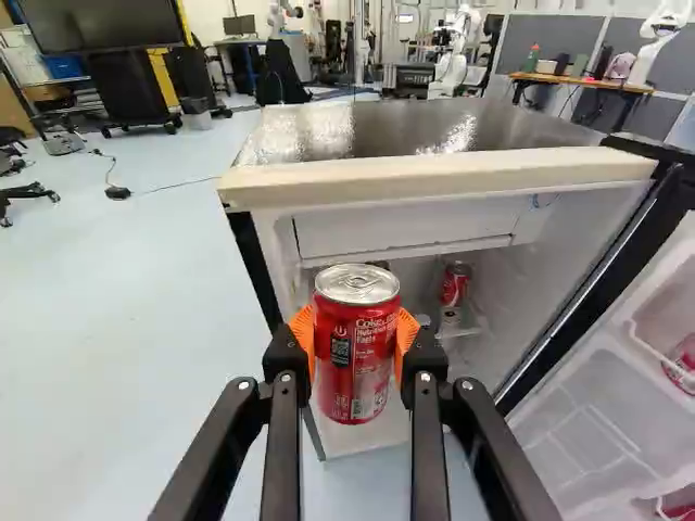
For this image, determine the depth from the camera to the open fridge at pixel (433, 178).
about 235mm
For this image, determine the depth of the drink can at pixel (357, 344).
about 159mm
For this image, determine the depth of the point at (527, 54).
about 2482mm
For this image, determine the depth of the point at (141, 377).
about 872mm
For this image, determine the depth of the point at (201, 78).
about 3576mm
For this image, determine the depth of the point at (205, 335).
about 1004mm
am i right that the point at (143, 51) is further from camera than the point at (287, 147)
yep
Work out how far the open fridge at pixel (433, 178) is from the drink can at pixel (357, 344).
about 165mm
